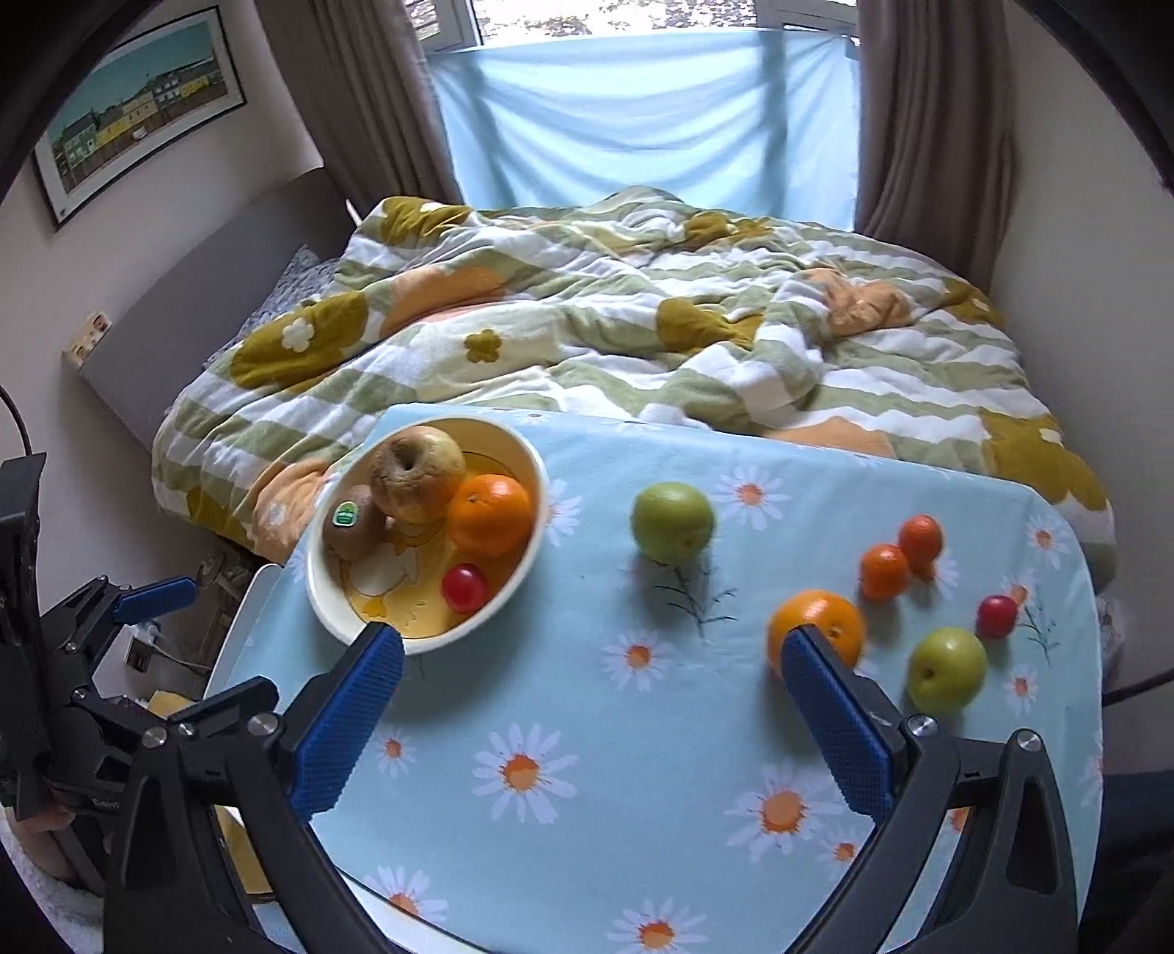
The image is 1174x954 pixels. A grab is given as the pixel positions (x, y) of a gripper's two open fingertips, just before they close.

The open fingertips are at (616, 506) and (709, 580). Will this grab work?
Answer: Yes

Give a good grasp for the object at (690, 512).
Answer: [[620, 544], [722, 515]]

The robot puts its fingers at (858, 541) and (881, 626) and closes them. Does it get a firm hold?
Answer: Yes

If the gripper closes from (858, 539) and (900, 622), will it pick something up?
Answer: Yes

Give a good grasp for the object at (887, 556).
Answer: [[847, 552], [905, 611]]

